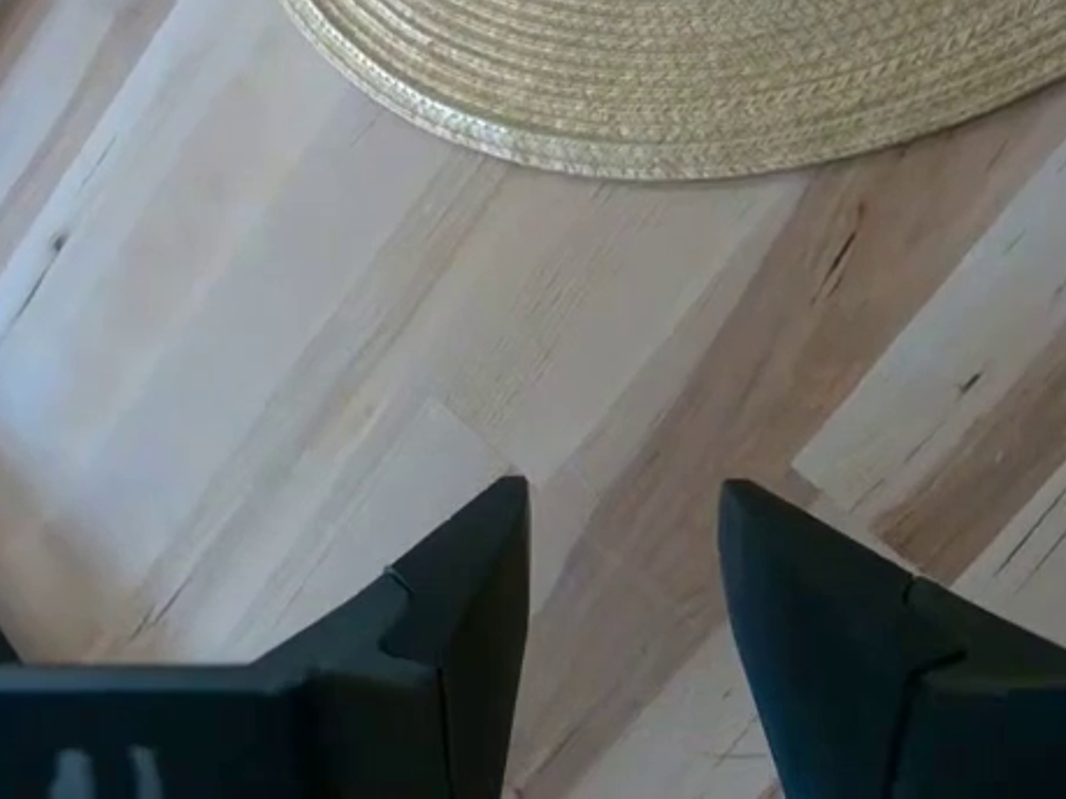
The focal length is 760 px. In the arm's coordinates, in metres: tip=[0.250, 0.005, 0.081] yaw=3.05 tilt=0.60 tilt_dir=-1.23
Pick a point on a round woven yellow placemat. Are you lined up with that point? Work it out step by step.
Round woven yellow placemat: pixel (651, 70)
Spot straight below the gripper: (699, 524)
Offset right in the image ≈ -0.008 m
Offset up in the image ≈ 0.121 m
Image right, in the arm's axes = (cos(yaw), sin(yaw)) = (cos(3.05), sin(3.05)) = (-0.996, 0.091)
Image up, in the arm's axes = (-sin(yaw), cos(yaw)) = (-0.091, -0.996)
Move = offset right × image right + offset up × image up = -0.008 × (-0.996, 0.091) + 0.121 × (-0.091, -0.996) = (-0.003, -0.121) m
Goal = tip + move = (0.250, 0.005) + (-0.003, -0.121) = (0.247, -0.116) m
Length of the move = √((-0.003)² + (-0.121)²) = 0.121 m
Lined up (within 0.02 m)? 0.121 ≥ 0.02, so no
